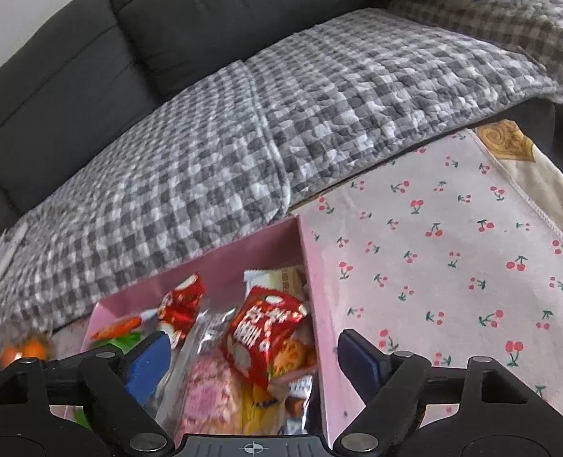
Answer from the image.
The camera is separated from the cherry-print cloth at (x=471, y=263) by twenty-four centimetres.
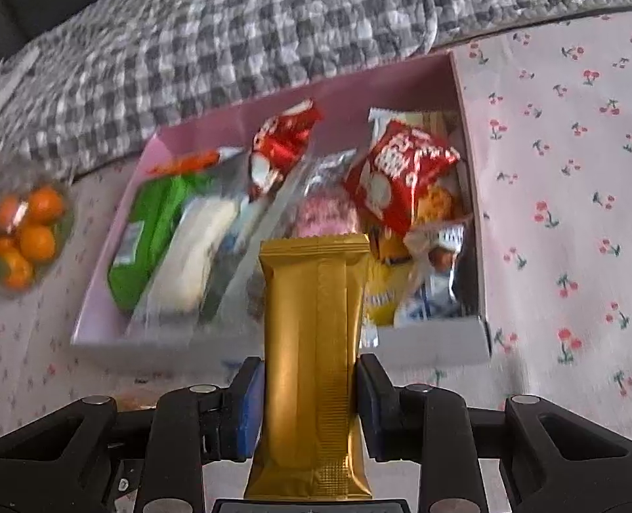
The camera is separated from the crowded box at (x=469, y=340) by twenty centimetres.
